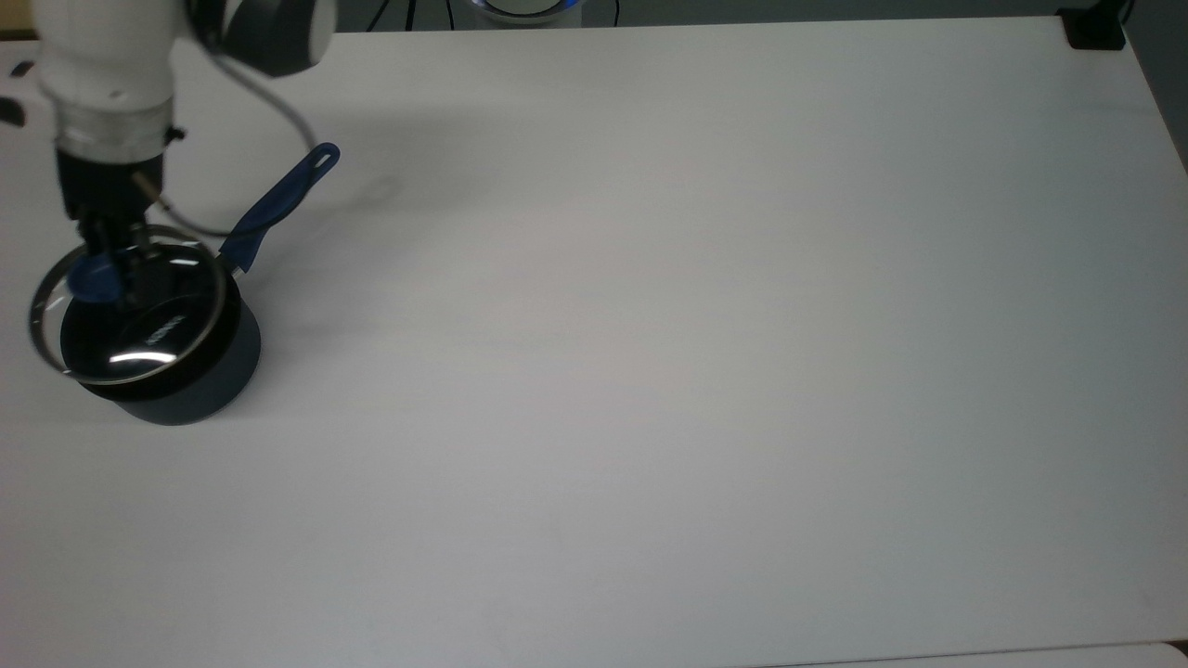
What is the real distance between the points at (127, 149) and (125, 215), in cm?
7.0
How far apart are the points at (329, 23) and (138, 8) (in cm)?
14.0
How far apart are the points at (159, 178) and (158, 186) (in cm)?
0.6
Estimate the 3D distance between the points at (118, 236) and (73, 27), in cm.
18.8
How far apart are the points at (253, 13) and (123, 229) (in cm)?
20.5
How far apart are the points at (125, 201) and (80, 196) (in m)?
0.03
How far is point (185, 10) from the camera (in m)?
0.60
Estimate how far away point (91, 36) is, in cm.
53.3
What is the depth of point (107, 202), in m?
0.64
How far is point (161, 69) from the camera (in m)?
0.59
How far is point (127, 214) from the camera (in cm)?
65.1
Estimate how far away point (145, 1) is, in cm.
53.5
